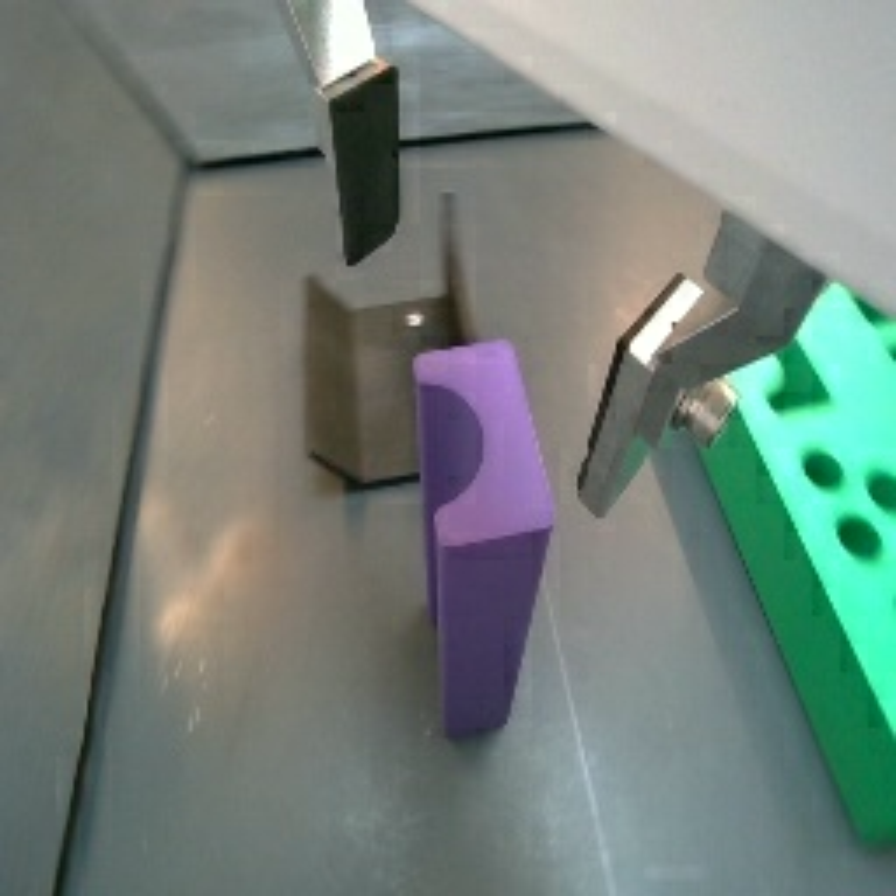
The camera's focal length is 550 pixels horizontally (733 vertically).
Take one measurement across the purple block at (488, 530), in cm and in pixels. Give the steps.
Real size ≈ 15.1 cm
Opposite edges: (477, 346), (500, 723)
Size in pixels = √((500 - 477)² + (723 - 346)²) = 378 px
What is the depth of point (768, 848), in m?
0.255
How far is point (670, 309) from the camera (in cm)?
10.3
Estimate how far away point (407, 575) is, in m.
0.321
